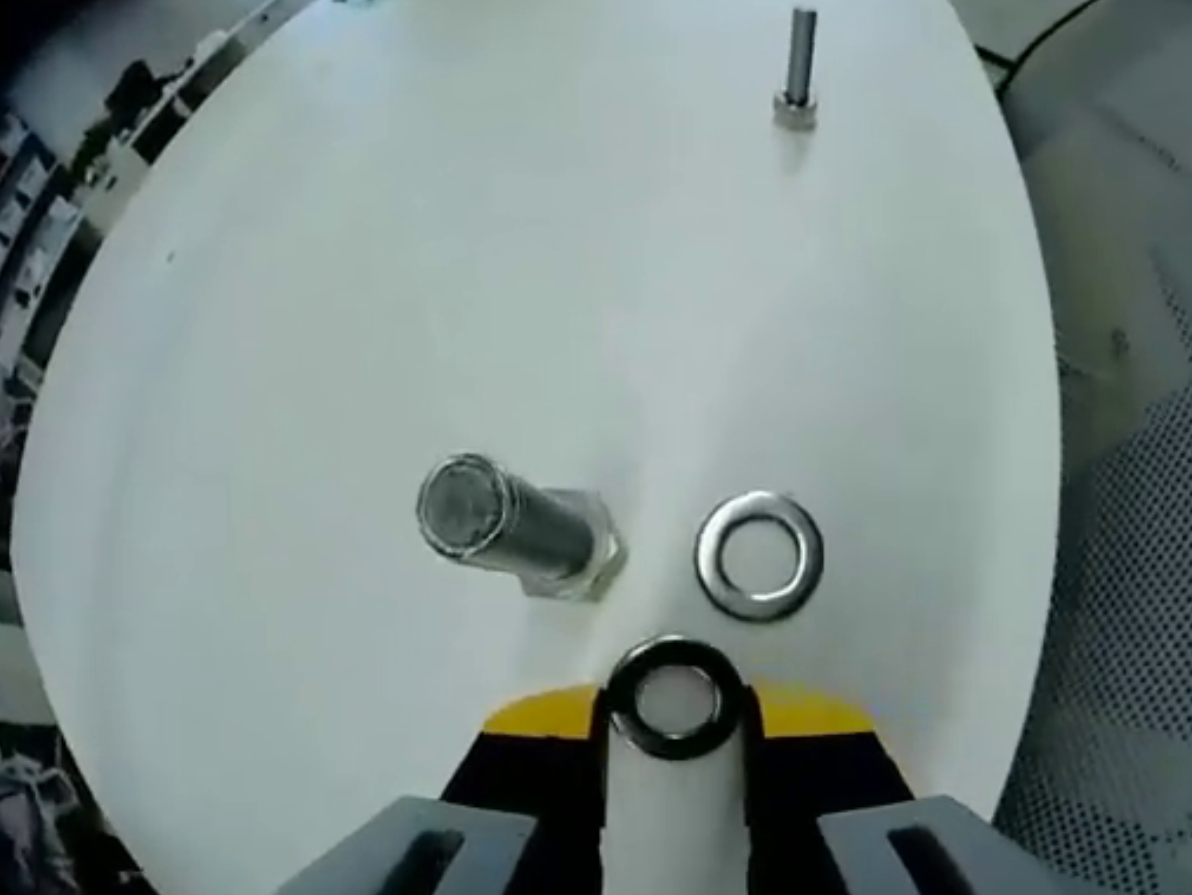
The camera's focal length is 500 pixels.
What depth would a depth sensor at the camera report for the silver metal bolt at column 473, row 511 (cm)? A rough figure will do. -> 8
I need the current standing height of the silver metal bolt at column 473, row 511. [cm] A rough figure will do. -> 7
